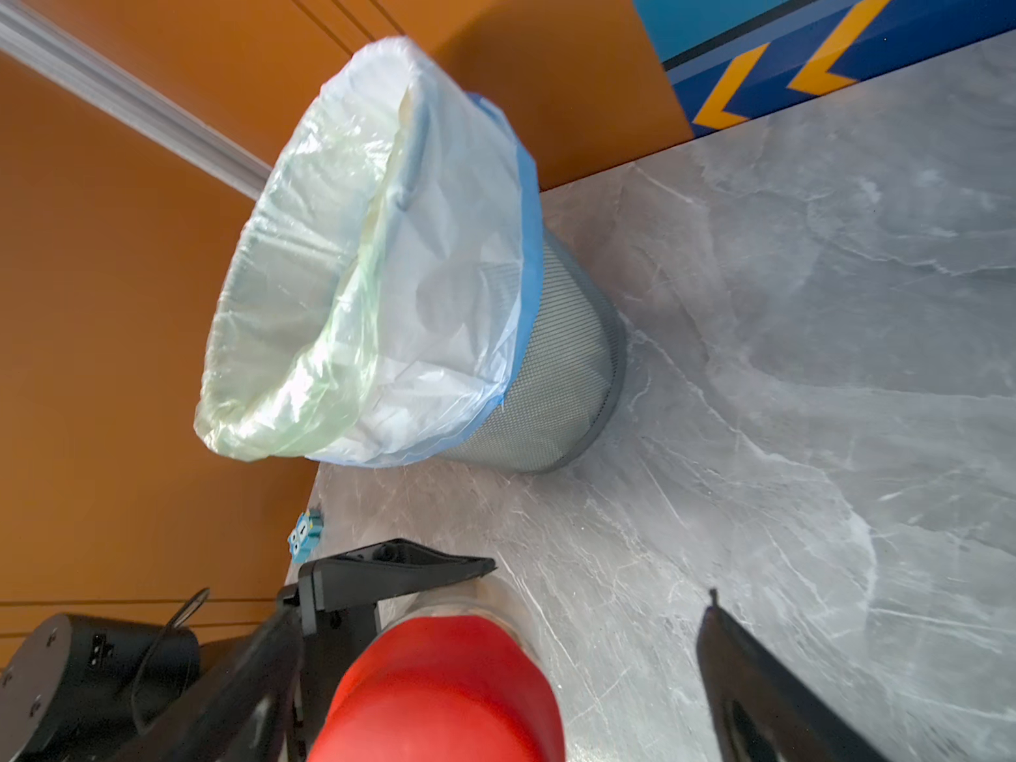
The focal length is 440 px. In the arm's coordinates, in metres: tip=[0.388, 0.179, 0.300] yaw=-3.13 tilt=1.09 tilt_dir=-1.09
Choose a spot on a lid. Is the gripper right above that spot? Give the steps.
Lid: pixel (441, 698)
Spot straight below the gripper: (783, 619)
Error right in the picture ≈ -0.022 m
Error up in the picture ≈ -0.015 m
Picture right, in the arm's axes = (cos(yaw), sin(yaw)) = (cos(-3.13), sin(-3.13)) = (-1.000, -0.012)
Picture up, in the arm's axes = (-sin(yaw), cos(yaw)) = (0.012, -1.000)
Move = error right × picture right + error up × picture up = -0.022 × (-1.000, -0.012) + (-0.015) × (0.012, -1.000) = (0.022, 0.015) m
New position = tip + move = (0.388, 0.179) + (0.022, 0.015) = (0.410, 0.194) m
Length of the move = √(0.022² + 0.015²) = 0.027 m
Lined up (within 0.02 m)? 0.027 ≥ 0.02, so no
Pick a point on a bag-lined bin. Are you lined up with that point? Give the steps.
Bag-lined bin: pixel (402, 271)
Spot straight below the gripper: (783, 619)
Error right in the picture ≈ -0.075 m
Error up in the picture ≈ 0.139 m
Picture right, in the arm's axes = (cos(yaw), sin(yaw)) = (cos(-3.13), sin(-3.13)) = (-1.000, -0.012)
Picture up, in the arm's axes = (-sin(yaw), cos(yaw)) = (0.012, -1.000)
Move = error right × picture right + error up × picture up = -0.075 × (-1.000, -0.012) + 0.139 × (0.012, -1.000) = (0.077, -0.138) m
New position = tip + move = (0.388, 0.179) + (0.077, -0.138) = (0.465, 0.041) m
Length of the move = √(0.077² + (-0.138)²) = 0.158 m
Lined up (within 0.02 m)? 0.158 ≥ 0.02, so no
